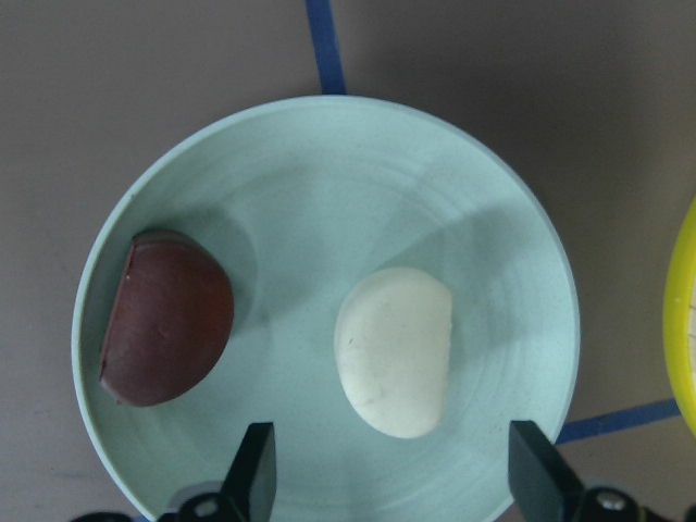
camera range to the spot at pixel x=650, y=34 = 0.216 metres
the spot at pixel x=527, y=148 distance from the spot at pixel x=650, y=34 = 0.072 metres
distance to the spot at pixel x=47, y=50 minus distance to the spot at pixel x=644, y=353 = -0.042 metres
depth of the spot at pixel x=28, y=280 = 0.208 metres
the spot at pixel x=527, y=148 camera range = 0.219 metres
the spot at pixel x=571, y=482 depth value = 0.116 metres
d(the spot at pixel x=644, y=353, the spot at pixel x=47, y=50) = 0.290 metres
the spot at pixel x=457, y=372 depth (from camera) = 0.227 metres
